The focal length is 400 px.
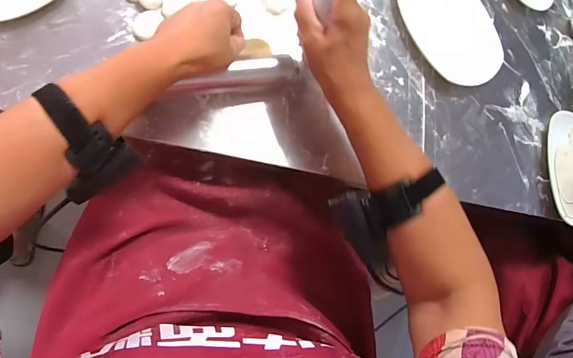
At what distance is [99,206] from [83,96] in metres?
0.20

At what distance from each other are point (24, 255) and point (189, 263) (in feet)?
2.19

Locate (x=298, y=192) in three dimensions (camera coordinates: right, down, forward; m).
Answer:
(0.014, 0.015, 0.451)

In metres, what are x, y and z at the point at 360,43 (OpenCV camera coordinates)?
(0.072, -0.118, 0.346)

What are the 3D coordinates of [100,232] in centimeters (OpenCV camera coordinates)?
(-19.7, 6.1, 39.6)

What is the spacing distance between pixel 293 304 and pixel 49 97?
279mm

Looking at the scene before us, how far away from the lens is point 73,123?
0.24 m

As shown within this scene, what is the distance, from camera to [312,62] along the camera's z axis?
0.36 m

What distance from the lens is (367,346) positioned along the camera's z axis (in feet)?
1.43

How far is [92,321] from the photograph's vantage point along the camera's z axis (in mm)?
333

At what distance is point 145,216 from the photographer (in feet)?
1.36

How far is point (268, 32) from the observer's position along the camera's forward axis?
435 millimetres

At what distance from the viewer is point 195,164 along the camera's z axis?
1.570 feet

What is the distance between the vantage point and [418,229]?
1.124 feet

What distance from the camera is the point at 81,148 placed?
0.25 meters

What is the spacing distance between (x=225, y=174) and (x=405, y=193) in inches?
8.28

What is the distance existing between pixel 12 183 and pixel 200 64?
0.566 ft
